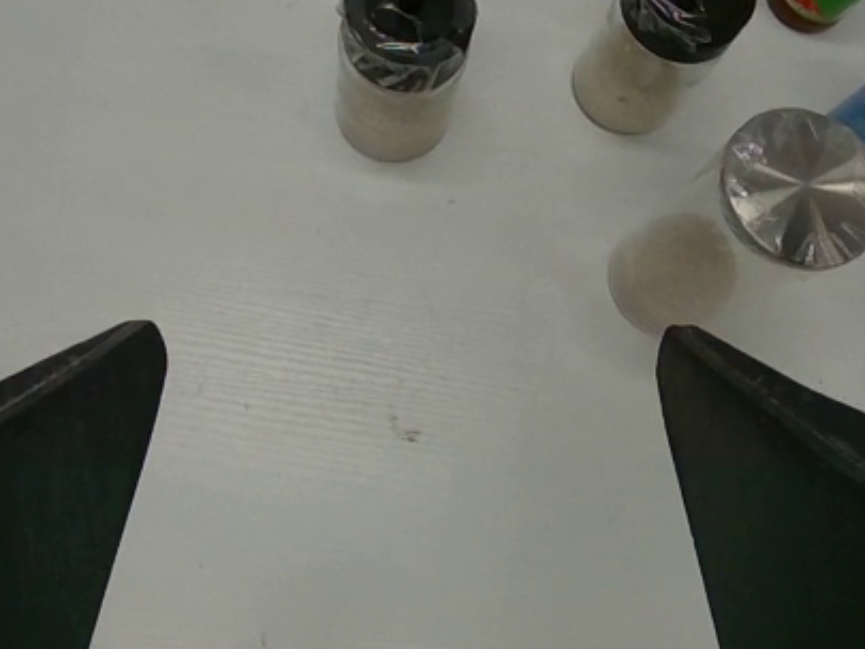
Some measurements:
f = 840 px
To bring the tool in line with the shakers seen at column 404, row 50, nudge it left.
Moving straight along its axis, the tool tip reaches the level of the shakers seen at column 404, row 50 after 8.5 in.
